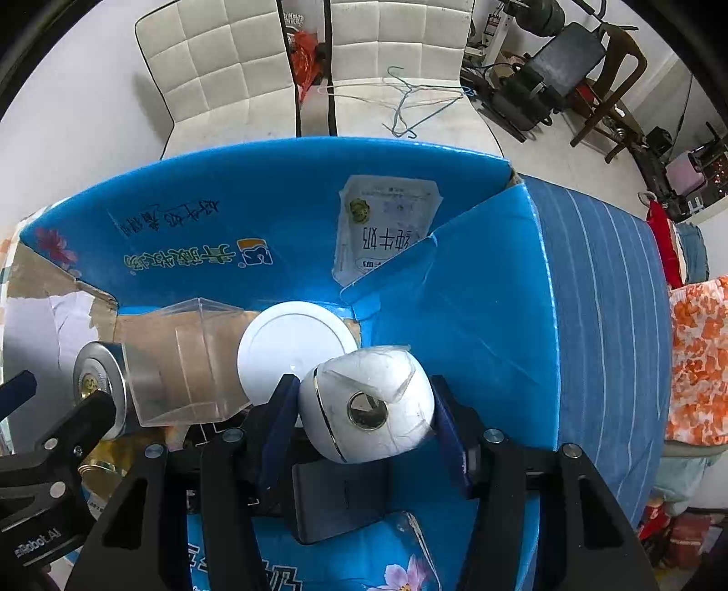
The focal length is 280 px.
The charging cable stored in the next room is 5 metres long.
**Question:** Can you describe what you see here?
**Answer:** A black gripper holds a rounded white object over an open blue cardboard box containing a clear plastic container, a white lid and other items, with white padded chairs and a blue striped cloth nearby.

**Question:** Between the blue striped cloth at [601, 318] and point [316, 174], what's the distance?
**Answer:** They're about 27.5 centimetres apart.

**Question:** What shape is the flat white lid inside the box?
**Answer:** The flat white lid is round.

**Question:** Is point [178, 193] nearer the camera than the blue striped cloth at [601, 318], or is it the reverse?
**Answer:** That's point [178, 193].

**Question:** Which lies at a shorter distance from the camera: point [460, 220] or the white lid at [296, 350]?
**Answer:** The nearer one is point [460, 220].

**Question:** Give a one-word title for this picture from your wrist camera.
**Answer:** Gripping

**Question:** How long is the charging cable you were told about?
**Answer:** The charging cable is 5 metres long.

